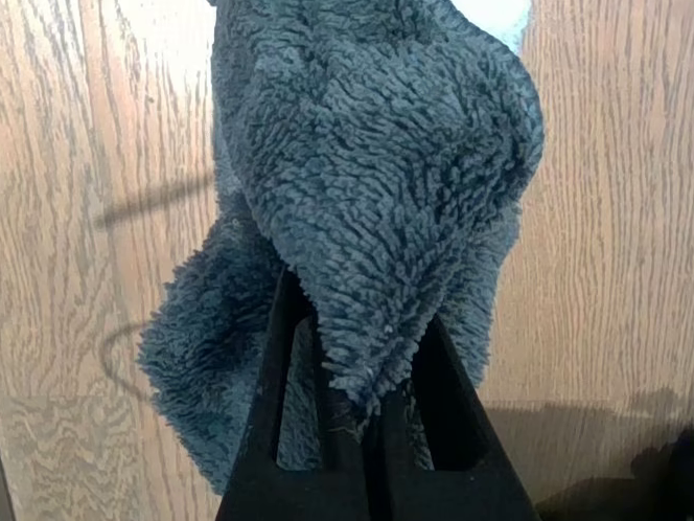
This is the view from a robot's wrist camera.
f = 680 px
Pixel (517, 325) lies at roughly 525 millimeters from the camera.
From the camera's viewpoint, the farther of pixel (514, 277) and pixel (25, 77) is pixel (514, 277).
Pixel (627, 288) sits 520 millimeters from the camera.
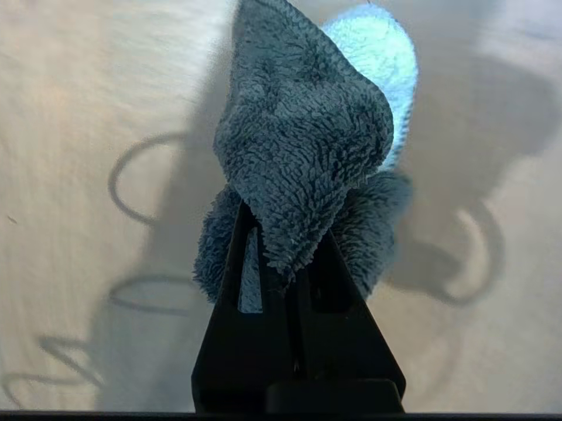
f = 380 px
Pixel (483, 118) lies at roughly 224 millimeters from the camera.
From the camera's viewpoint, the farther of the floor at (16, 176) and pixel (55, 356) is pixel (55, 356).
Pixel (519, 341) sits 273 millimeters from the camera.
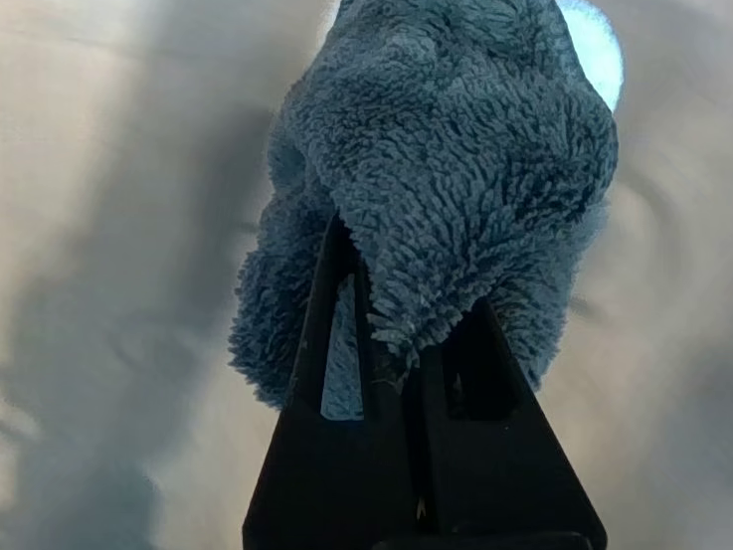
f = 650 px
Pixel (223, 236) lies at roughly 342 millimeters from the camera.
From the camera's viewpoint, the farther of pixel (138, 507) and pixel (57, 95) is pixel (138, 507).
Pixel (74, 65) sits 308 millimeters from the camera.
